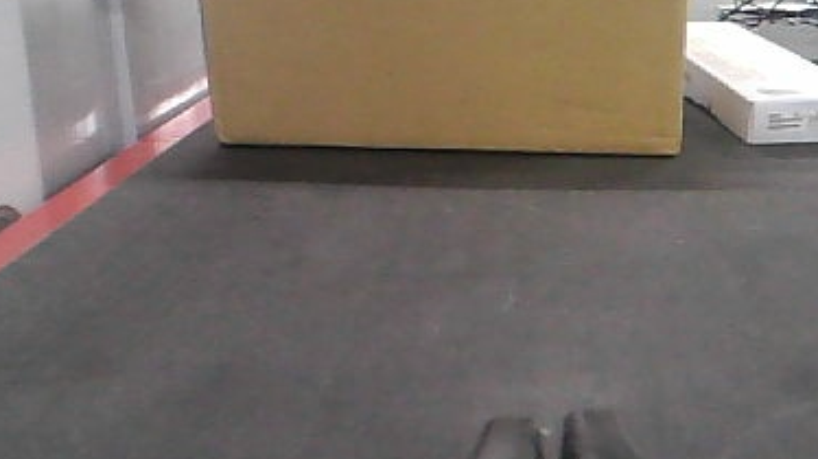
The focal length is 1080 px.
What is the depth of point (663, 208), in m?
0.865
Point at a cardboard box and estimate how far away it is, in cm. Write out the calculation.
Pixel: (379, 14)
Edges: (201, 12), (682, 23)
Size in pixels = sqrt((682 - 201)^2 + (23 - 12)^2) = 481 px
True size ≈ 43.6 cm
Depth = focal length * true size / size in pixels = 1080 * 43.6 / 481 = 97.9 cm
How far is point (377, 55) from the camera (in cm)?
99.8
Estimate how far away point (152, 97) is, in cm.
117.8
